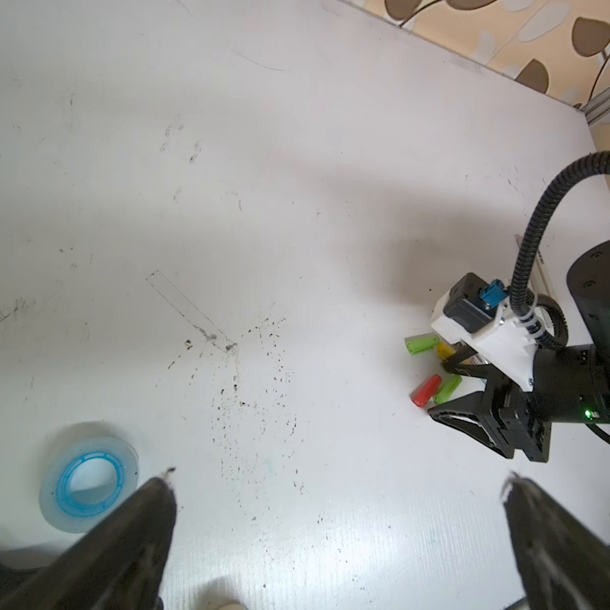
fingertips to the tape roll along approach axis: 3.2 in.
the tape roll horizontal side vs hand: Left.
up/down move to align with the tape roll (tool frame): Down by 4.5 in.
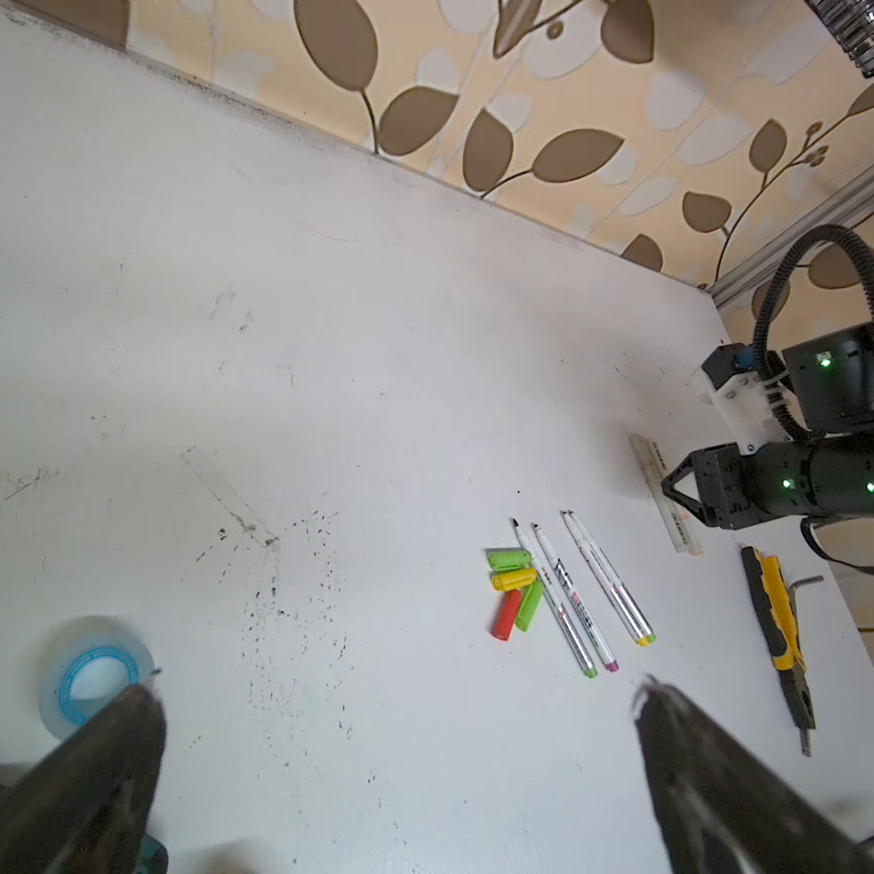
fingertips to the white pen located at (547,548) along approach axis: 11.5 in.
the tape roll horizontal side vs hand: Left.
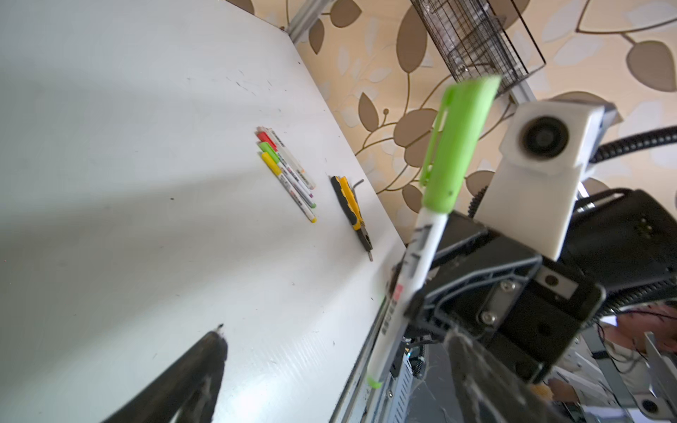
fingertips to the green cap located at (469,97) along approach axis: 0.7 in.
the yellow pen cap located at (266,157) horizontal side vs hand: Left.
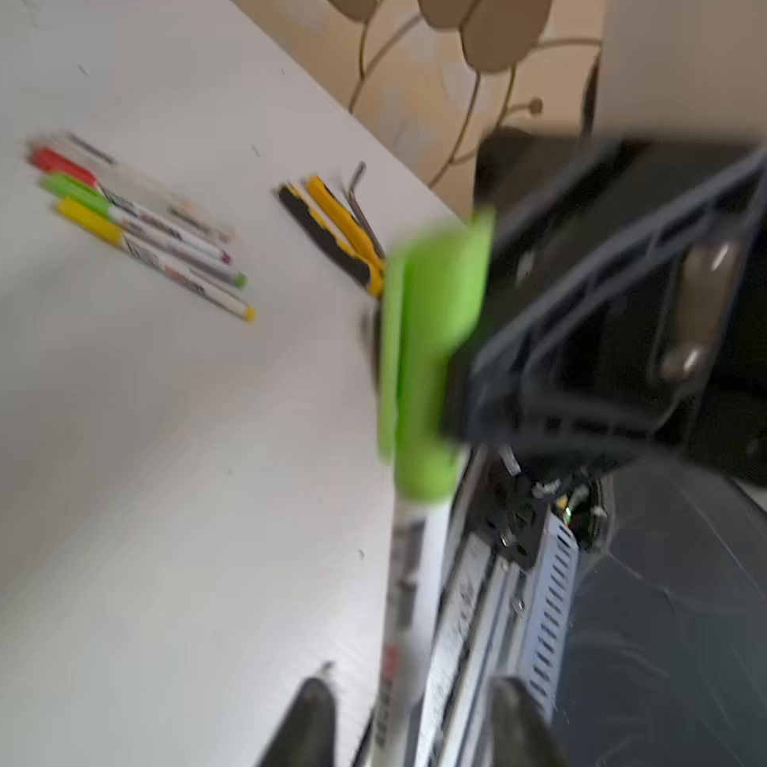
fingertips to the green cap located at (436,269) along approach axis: 0.4 in.
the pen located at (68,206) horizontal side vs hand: Left.
